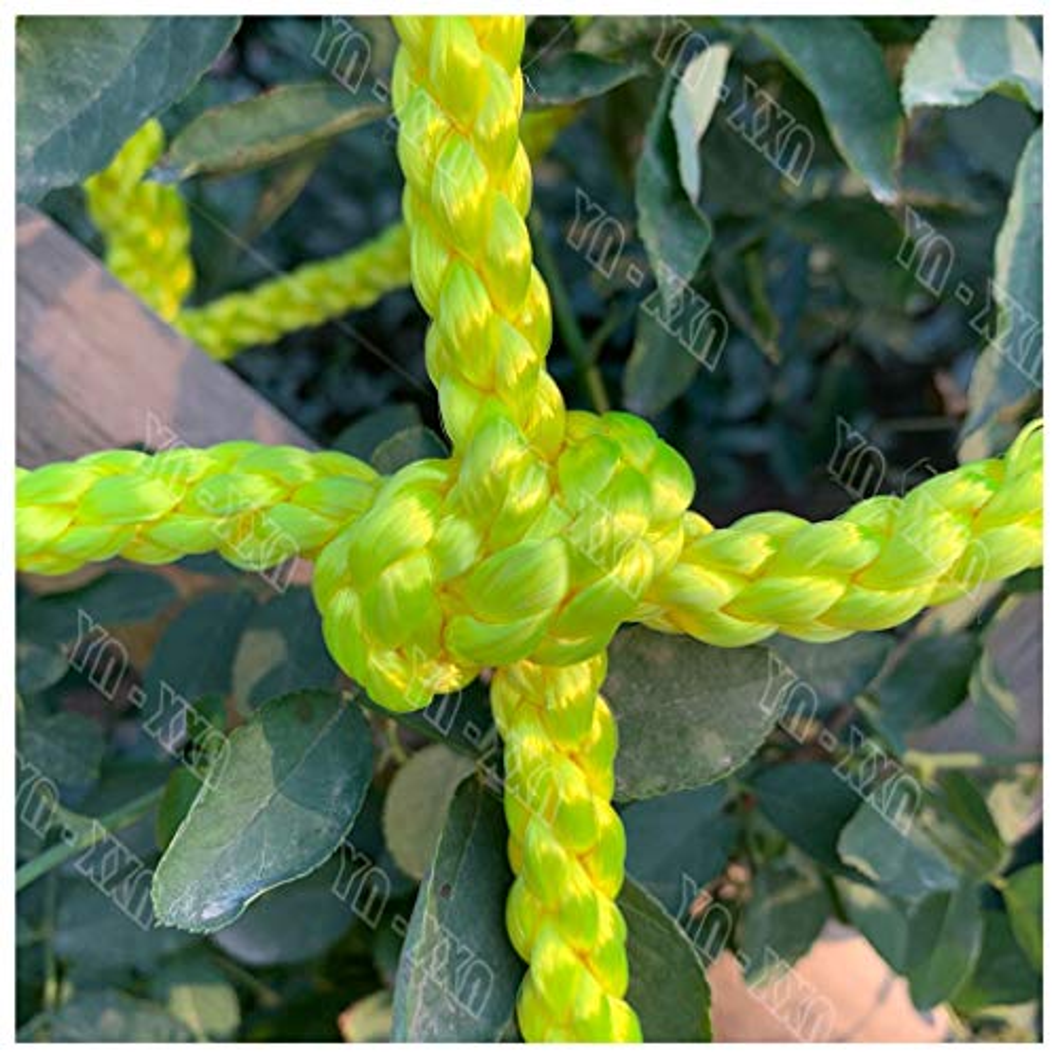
As the crow flies, the green leaf located at (x=1014, y=316) to the rope knot located at (x=504, y=557) is 7.2 cm.
Depth-wise, the point at (x=79, y=745) exceeds the green leaf located at (x=1014, y=316) by 3.6 cm.
The rope knot is at a depth of 16.9 cm.
Between the point at (x=64, y=881) and the vertical yellow rope located at (x=530, y=407), the one that lies farther from the camera is the point at (x=64, y=881).
Comparing the point at (x=1014, y=365) with the point at (x=995, y=515), the nearer to the camera is the point at (x=995, y=515).
Measured point to point, the vertical yellow rope located at (x=530, y=407) and the point at (x=1014, y=365) are 6.4 cm apart.
